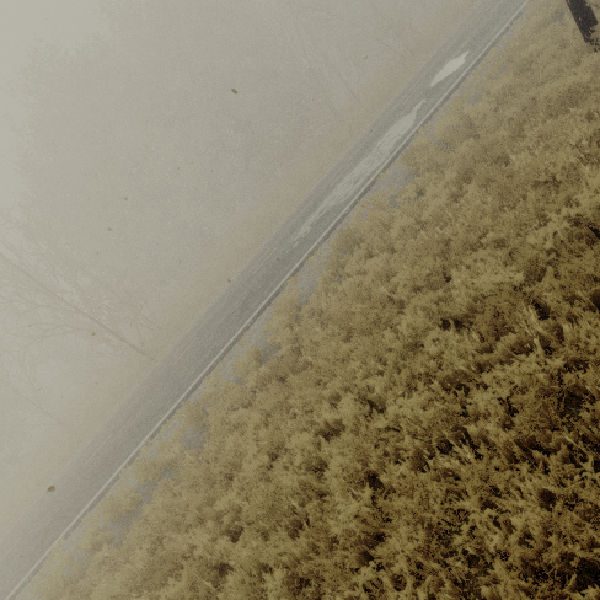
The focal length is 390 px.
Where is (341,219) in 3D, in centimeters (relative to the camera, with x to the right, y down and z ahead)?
(134, -262, 1336)

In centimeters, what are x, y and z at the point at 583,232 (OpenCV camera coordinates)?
(363, -84, 527)

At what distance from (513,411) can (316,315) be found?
17.4 feet

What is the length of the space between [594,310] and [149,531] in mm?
7934

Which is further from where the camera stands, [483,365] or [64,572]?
[64,572]

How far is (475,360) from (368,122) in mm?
21028

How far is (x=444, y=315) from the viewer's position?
6100mm

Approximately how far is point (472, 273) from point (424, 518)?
375cm

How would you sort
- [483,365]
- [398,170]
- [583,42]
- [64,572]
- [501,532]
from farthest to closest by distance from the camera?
1. [398,170]
2. [64,572]
3. [583,42]
4. [483,365]
5. [501,532]

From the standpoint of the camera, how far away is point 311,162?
89.3 feet

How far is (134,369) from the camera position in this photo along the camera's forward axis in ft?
69.9

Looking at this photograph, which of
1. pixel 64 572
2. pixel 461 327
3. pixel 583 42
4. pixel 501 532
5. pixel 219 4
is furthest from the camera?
pixel 219 4

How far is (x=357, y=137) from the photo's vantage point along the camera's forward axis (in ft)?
72.0

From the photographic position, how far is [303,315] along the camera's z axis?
9.71 m

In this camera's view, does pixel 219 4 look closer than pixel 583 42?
No

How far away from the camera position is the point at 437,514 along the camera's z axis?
11.8 feet

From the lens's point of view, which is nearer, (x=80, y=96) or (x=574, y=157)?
(x=574, y=157)

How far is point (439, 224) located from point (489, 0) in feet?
61.5

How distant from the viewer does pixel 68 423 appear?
26.0m

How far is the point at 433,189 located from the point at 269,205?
19353 mm

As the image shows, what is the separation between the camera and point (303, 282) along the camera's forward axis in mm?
11991

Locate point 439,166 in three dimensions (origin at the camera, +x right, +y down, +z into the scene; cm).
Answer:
(354, -336, 1044)

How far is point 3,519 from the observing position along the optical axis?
61.8 ft
